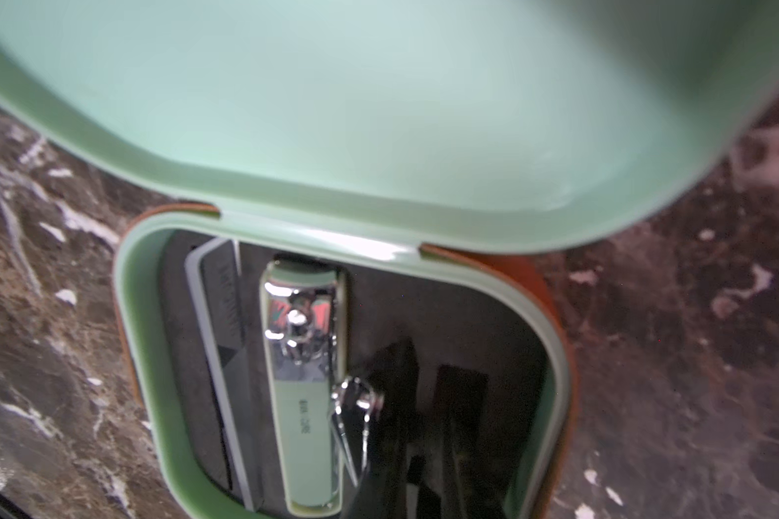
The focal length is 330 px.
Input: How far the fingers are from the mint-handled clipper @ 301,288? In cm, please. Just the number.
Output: 5.5
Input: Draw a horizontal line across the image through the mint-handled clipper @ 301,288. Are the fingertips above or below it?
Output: below
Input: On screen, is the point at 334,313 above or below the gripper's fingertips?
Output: above
